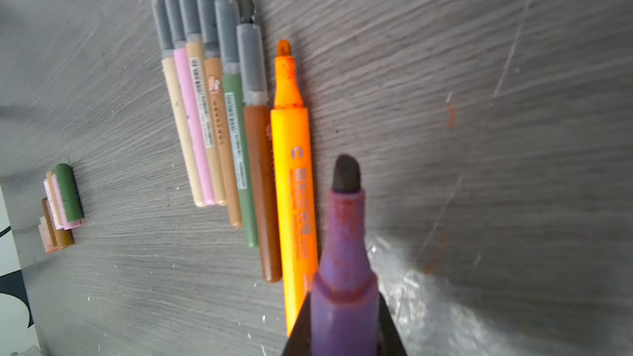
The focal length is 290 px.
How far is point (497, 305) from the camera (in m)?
0.092
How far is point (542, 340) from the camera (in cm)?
8.6
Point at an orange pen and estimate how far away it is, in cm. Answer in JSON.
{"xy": [295, 193], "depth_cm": 11.6}
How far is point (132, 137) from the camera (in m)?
0.215
